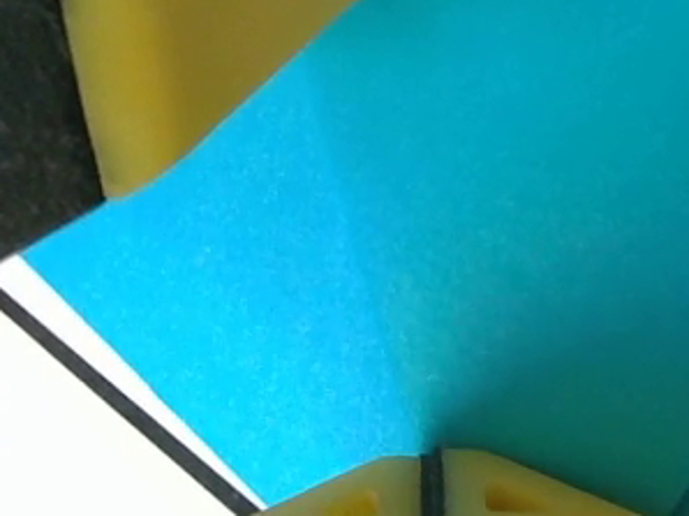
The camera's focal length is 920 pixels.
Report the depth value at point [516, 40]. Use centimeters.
8
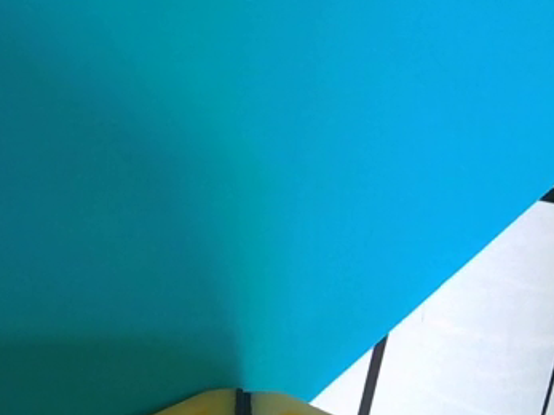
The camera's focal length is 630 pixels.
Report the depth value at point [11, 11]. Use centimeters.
6
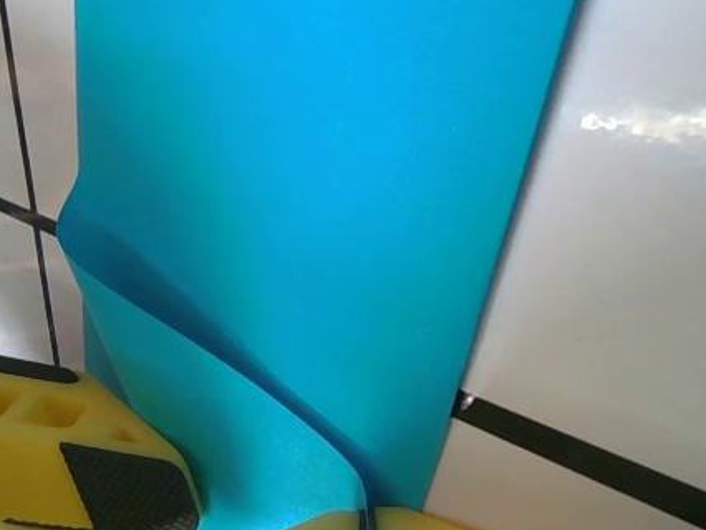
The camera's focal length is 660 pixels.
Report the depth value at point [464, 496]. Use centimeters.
8
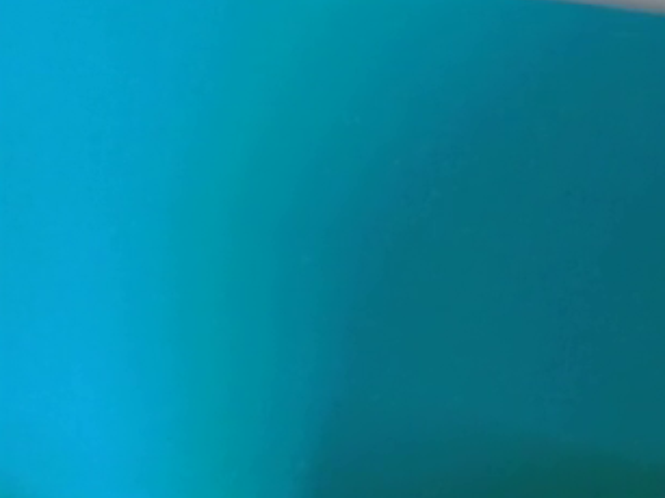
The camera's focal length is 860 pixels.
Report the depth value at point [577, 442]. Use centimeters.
8
